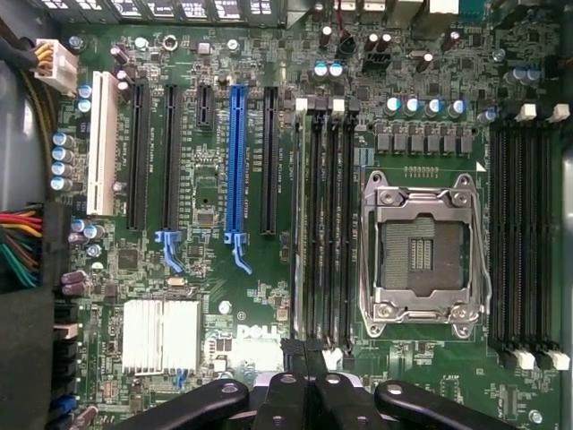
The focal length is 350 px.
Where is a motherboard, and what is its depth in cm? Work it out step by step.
Pixel: (323, 179)
Opposite edges: (73, 221), (558, 214)
Size in pixels = √((558 - 73)² + (221 - 214)²) = 485 px
True size ≈ 30.6 cm
Depth = focal length × true size / size in pixels = 350 × 30.6 / 485 = 22.1 cm
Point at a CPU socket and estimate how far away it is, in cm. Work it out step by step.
Pixel: (423, 269)
Opposite edges: (424, 322), (426, 188)
Size in pixels = √((426 - 424)² + (322 - 188)²) = 134 px
True size ≈ 8.4 cm
Depth = focal length × true size / size in pixels = 350 × 8.4 / 134 = 21.9 cm
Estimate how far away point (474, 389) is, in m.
0.22
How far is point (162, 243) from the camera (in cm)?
22.2
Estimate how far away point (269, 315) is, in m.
0.22
